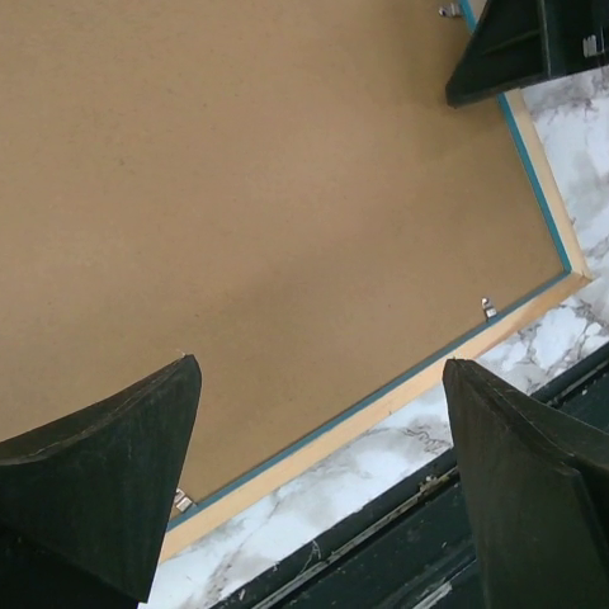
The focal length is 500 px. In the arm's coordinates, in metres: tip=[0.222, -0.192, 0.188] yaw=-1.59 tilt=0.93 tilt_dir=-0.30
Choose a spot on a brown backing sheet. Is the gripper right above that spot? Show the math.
Brown backing sheet: at (246, 184)
Spot straight below the gripper: (241, 343)
Error right in the image ≈ 0.003 m
Error up in the image ≈ 0.099 m
Image right, in the arm's axes = (cos(yaw), sin(yaw)) = (cos(-1.59), sin(-1.59)) = (-0.019, -1.000)
Image up, in the arm's axes = (-sin(yaw), cos(yaw)) = (1.000, -0.019)
Move = error right * image right + error up * image up = 0.003 * (-0.019, -1.000) + 0.099 * (1.000, -0.019) = (0.099, -0.005) m
Target = tip + move = (0.222, -0.192) + (0.099, -0.005) = (0.321, -0.197) m
Length of the move = sqrt(0.099^2 + (-0.005)^2) = 0.099 m
Lined up (within 0.02 m)? 0.099 >= 0.02, so no
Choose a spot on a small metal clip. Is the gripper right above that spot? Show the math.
Small metal clip: at (489, 307)
Spot straight below the gripper: (241, 343)
Error right in the image ≈ 0.185 m
Error up in the image ≈ 0.023 m
Image right, in the arm's axes = (cos(yaw), sin(yaw)) = (cos(-1.59), sin(-1.59)) = (-0.019, -1.000)
Image up, in the arm's axes = (-sin(yaw), cos(yaw)) = (1.000, -0.019)
Move = error right * image right + error up * image up = 0.185 * (-0.019, -1.000) + 0.023 * (1.000, -0.019) = (0.019, -0.185) m
Target = tip + move = (0.222, -0.192) + (0.019, -0.185) = (0.241, -0.377) m
Length of the move = sqrt(0.019^2 + (-0.185)^2) = 0.186 m
Lined up (within 0.02 m)? 0.186 >= 0.02, so no
